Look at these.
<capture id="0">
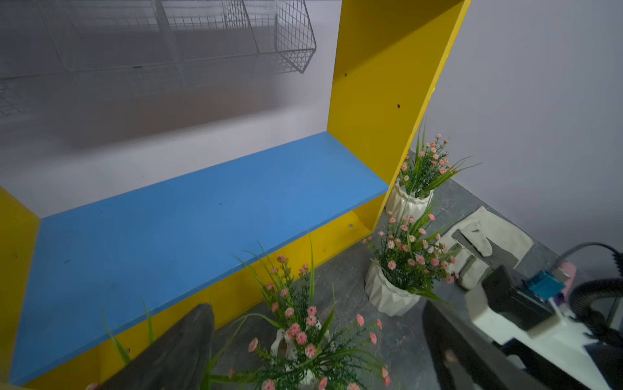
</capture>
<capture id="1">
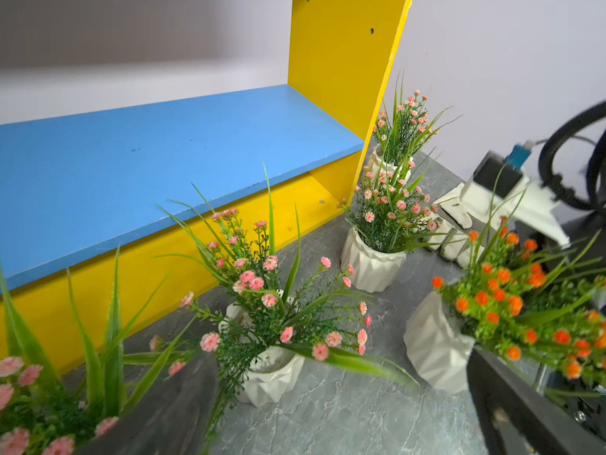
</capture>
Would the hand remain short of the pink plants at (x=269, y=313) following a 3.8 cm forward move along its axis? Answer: yep
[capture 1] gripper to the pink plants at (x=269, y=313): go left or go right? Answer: left
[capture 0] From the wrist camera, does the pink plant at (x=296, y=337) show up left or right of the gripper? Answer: left
